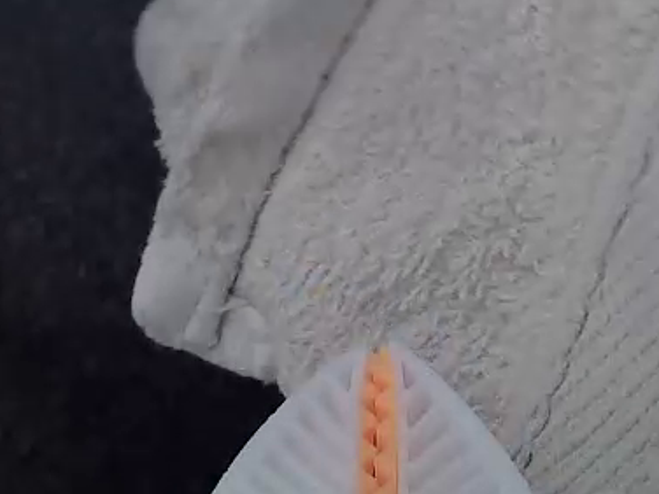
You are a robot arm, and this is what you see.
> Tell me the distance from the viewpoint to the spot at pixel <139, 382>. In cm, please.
roughly 21.4 cm
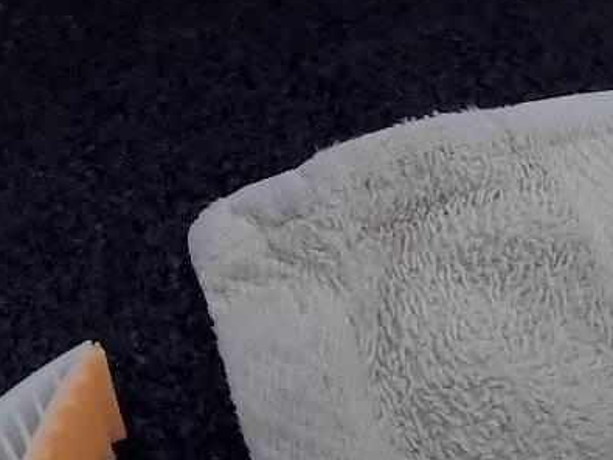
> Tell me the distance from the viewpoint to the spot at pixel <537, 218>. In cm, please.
roughly 13.0 cm
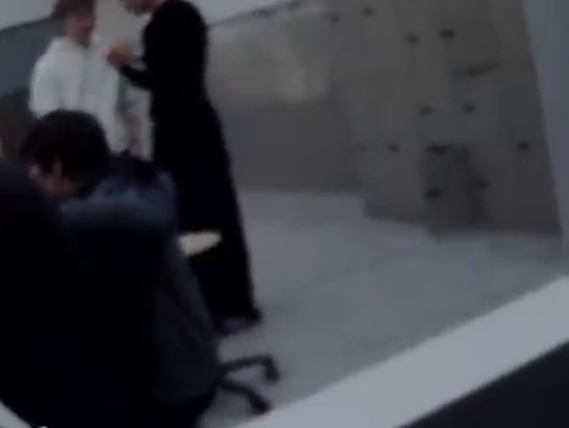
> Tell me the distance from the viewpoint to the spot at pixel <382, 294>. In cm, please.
roughly 420.0 cm
